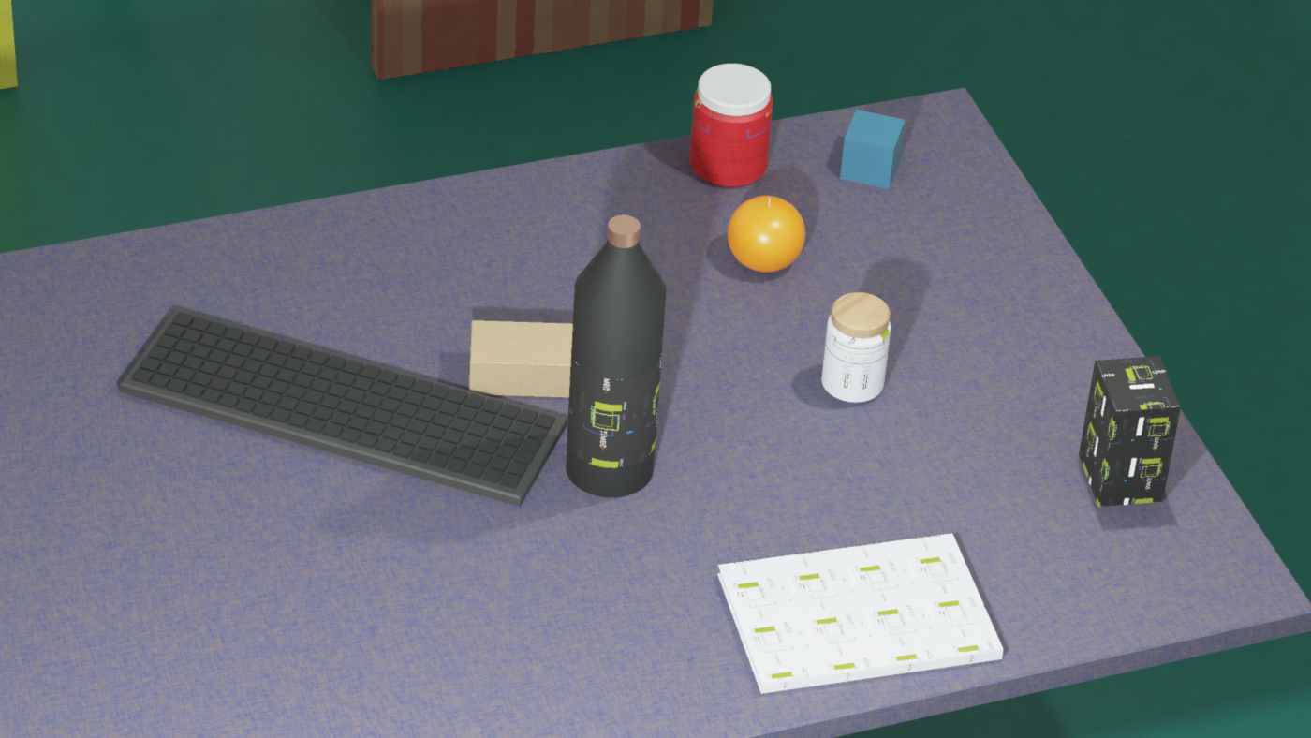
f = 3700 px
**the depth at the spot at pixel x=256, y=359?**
12.4 ft

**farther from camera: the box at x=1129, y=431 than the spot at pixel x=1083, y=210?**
Nope

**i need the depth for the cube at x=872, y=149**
13.2 ft

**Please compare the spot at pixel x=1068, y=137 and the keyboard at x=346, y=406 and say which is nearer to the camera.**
The keyboard at x=346, y=406

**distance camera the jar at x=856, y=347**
12.2 ft

